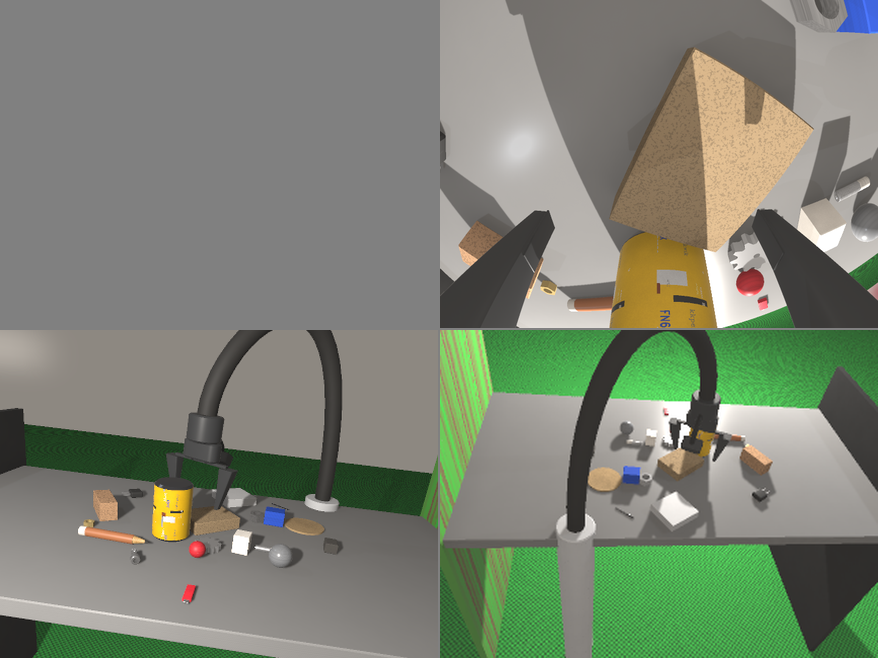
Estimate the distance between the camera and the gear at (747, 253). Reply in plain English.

It's 6.7 in away.

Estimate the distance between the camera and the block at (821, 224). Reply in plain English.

It's 5.4 in away.

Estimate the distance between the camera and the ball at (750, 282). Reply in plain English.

It's 7.0 in away.

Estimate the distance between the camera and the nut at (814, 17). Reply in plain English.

It's 3.0 in away.

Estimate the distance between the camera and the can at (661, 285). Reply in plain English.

It's 4.7 in away.

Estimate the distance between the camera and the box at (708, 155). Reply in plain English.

It's 4.3 in away.

